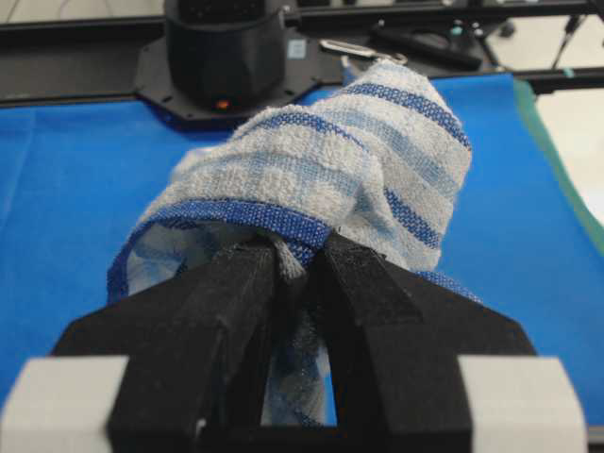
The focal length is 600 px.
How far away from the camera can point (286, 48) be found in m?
0.705

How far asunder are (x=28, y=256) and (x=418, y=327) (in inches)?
18.60

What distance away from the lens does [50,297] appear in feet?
1.540

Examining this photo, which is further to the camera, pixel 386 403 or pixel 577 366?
pixel 577 366

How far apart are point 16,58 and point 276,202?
0.726 meters

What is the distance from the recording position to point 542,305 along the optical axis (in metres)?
0.458

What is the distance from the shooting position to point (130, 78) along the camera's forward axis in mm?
703

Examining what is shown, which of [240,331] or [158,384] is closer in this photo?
[158,384]

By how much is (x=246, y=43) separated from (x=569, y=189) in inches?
13.26

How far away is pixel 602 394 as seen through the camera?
40.4cm

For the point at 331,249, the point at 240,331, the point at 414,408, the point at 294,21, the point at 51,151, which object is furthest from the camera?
the point at 294,21

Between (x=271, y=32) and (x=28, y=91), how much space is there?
0.292m

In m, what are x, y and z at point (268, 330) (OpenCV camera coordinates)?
(-0.005, 0.025, 0.140)

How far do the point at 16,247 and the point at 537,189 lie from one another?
464mm

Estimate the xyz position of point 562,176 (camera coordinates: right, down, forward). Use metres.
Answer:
(0.255, -0.044, 0.564)

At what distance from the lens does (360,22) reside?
796 millimetres

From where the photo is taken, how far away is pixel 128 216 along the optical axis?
532mm

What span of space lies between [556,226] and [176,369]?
497mm

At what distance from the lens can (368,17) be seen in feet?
2.605

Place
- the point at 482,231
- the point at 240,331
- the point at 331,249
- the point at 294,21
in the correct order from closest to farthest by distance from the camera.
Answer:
the point at 240,331, the point at 331,249, the point at 482,231, the point at 294,21

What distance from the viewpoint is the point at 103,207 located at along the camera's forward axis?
541 millimetres

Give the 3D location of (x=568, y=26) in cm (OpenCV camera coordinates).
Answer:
(39.4, -27.8, 84.9)

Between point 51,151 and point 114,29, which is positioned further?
point 114,29
